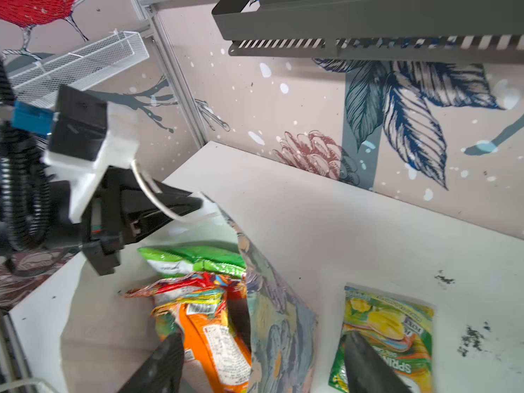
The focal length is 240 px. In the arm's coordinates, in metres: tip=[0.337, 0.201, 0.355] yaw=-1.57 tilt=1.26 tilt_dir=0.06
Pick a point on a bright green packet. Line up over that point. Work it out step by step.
Bright green packet: pixel (175, 261)
Where the gripper would land: below the image
Gap right in the image ≈ -0.133 m
Gap up in the image ≈ 0.127 m
Image right, in the arm's axes = (cos(yaw), sin(yaw)) = (cos(-1.57), sin(-1.57)) = (0.001, -1.000)
Image up, in the arm's axes = (-sin(yaw), cos(yaw)) = (1.000, 0.001)
Move = gap right × image right + gap up × image up = -0.133 × (0.001, -1.000) + 0.127 × (1.000, 0.001) = (0.127, 0.133) m
Target = tip + move = (0.337, 0.201) + (0.127, 0.133) = (0.464, 0.334) m
Length of the move = √(0.127² + 0.133²) = 0.184 m
Lined up before the move (within 0.02 m)? 0.184 ≥ 0.02, so no
